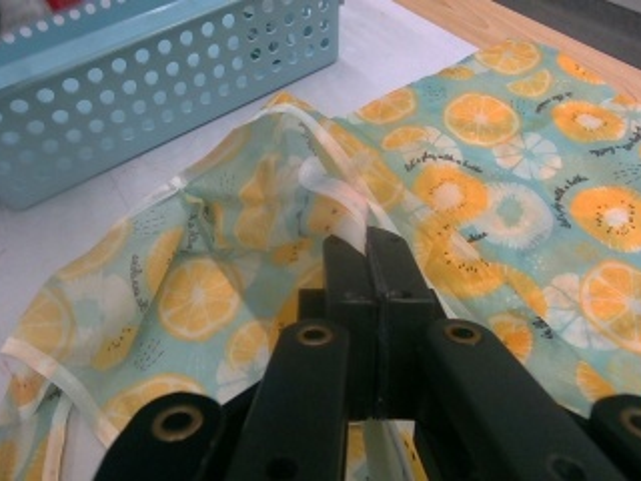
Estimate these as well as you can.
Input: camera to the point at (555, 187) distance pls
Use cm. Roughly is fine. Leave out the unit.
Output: 27
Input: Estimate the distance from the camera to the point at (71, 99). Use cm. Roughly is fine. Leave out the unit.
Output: 26
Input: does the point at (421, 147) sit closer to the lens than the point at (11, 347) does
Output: No.
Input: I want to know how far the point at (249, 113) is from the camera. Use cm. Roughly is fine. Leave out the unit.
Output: 33
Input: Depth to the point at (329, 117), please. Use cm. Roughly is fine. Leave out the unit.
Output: 32
